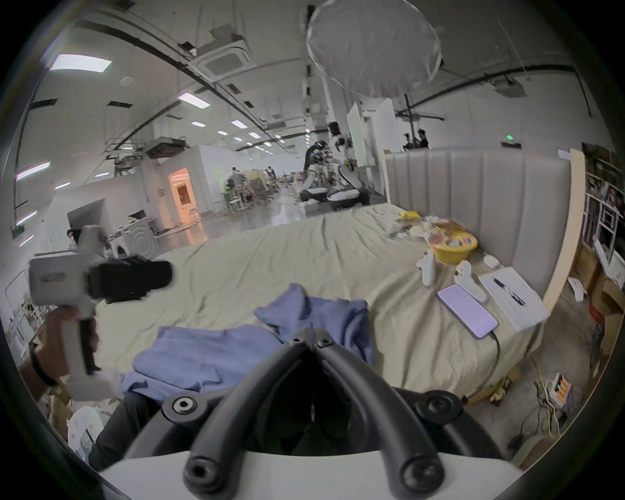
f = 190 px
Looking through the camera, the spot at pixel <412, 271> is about 0.490 meters away.
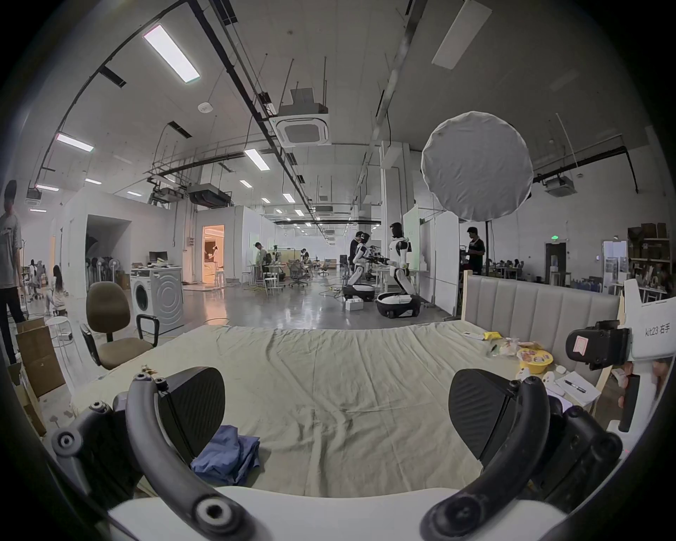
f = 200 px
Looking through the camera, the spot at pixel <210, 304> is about 3.895 meters away.
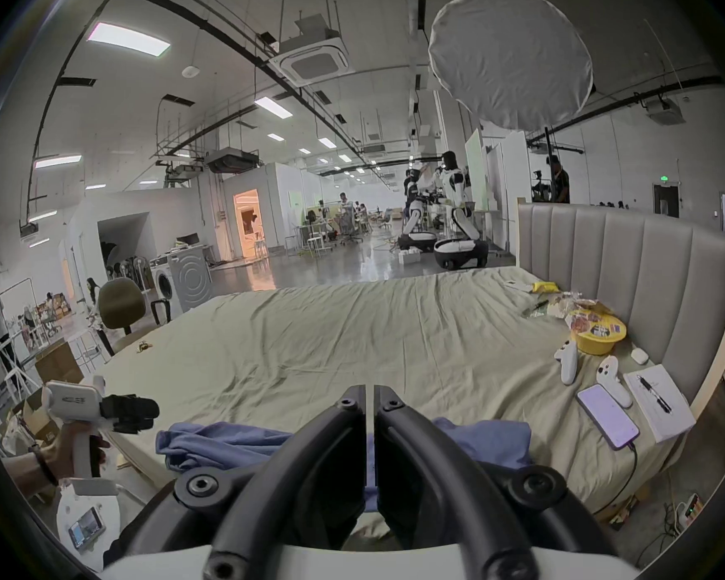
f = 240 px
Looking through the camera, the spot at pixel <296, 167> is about 7.323 meters away.
